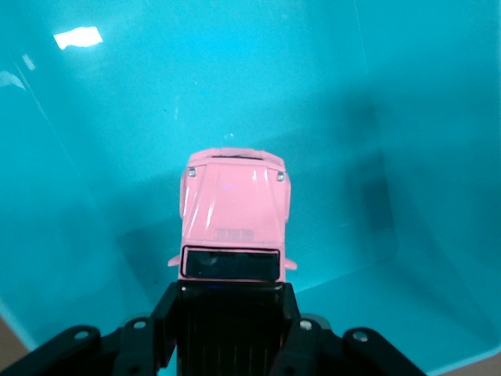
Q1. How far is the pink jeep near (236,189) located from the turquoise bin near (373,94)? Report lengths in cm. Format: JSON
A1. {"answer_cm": 14.3}

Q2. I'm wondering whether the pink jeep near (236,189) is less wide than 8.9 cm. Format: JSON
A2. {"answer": true}

